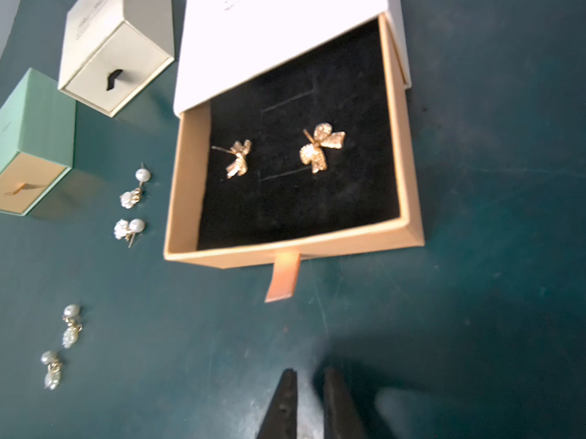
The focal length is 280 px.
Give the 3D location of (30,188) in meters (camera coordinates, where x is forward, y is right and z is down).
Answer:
(0.268, -0.243, -0.026)

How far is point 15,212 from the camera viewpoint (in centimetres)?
28.9

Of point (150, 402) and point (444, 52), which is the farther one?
point (150, 402)

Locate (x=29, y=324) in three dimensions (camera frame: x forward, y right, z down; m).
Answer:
(0.231, -0.213, 0.079)

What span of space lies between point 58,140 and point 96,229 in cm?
11.0

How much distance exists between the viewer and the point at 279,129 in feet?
0.370

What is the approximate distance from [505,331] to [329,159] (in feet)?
0.236

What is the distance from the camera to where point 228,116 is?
0.129m

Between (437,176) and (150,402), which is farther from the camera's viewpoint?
(150,402)

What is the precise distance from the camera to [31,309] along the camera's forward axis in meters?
0.235

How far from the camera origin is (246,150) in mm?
119

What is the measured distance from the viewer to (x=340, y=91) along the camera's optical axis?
10.2cm

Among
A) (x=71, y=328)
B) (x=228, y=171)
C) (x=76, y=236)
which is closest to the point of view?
(x=228, y=171)

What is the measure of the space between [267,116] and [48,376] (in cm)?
22.0

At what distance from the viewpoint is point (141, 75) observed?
0.221 meters

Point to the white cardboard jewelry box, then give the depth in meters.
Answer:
(277, 37), 0.106 meters

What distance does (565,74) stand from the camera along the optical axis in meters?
0.087

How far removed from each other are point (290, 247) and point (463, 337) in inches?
2.29

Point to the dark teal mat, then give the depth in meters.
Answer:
(548, 242), 0.079 meters
